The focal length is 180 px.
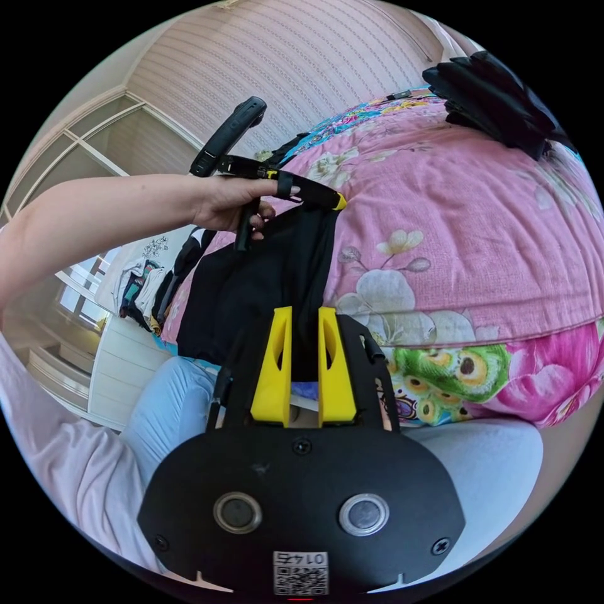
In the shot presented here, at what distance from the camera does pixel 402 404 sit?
12.3 cm

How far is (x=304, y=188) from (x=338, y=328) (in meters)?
0.184

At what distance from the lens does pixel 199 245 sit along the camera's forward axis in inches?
29.66

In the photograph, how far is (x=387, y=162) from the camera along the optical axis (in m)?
0.205

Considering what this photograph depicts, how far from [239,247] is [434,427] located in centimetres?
30.5

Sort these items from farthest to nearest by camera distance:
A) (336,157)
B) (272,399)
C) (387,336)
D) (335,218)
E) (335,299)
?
(336,157) → (335,218) → (335,299) → (387,336) → (272,399)

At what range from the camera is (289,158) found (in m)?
0.640

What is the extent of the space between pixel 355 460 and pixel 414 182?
26.8cm

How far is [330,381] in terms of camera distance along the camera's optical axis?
70mm

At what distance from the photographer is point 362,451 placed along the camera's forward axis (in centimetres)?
4.1

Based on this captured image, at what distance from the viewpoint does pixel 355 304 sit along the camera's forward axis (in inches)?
6.03

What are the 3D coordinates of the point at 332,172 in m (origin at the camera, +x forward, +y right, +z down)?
(0.323, 0.074, -0.302)

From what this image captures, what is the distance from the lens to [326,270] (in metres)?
0.183

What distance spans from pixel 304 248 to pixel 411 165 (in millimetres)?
204

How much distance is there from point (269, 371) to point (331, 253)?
15.3 cm

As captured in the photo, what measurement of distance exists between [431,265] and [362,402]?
122 mm

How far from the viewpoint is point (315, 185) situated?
190mm

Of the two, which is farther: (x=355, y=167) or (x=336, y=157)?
(x=336, y=157)

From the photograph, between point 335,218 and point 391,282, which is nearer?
point 391,282

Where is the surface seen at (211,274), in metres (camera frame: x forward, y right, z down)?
(0.433, -0.235, -0.090)

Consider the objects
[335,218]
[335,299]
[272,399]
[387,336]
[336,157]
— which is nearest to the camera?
[272,399]

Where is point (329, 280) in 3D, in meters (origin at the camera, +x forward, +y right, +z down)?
(0.179, 0.031, -0.029)

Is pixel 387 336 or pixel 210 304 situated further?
pixel 210 304
